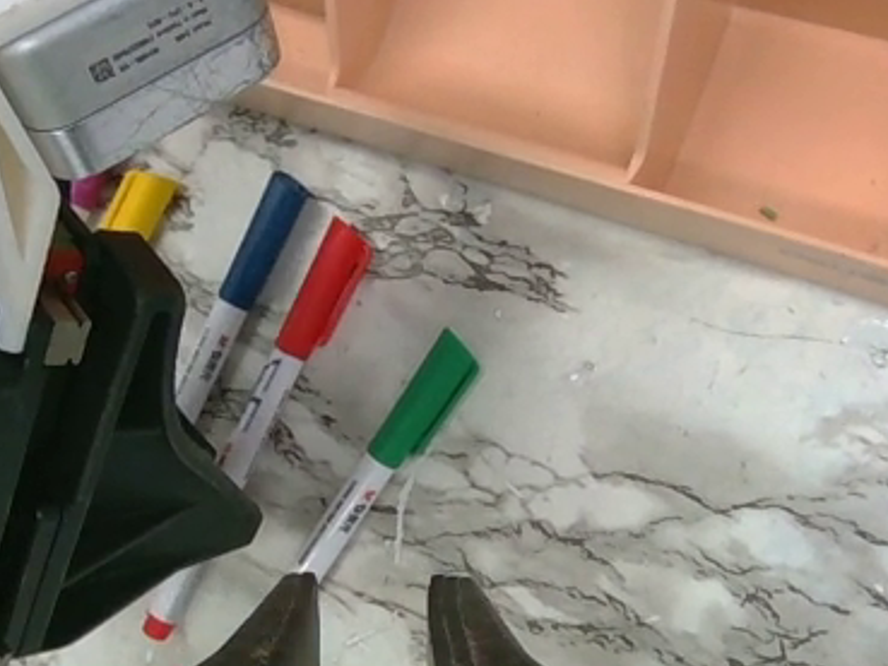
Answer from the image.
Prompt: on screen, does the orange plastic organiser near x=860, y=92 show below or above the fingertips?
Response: Above.

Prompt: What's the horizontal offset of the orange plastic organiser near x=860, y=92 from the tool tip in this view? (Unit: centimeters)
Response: Right by 12 cm.

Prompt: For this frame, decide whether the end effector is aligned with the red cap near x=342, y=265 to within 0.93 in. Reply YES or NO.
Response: NO.

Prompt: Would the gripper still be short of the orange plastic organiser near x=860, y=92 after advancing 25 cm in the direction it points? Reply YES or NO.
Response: NO.

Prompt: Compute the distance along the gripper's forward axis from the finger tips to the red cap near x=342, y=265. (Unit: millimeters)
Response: 139 mm.

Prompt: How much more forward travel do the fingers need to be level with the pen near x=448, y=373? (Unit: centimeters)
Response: 11 cm.

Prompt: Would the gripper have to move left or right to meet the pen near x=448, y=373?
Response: Right.

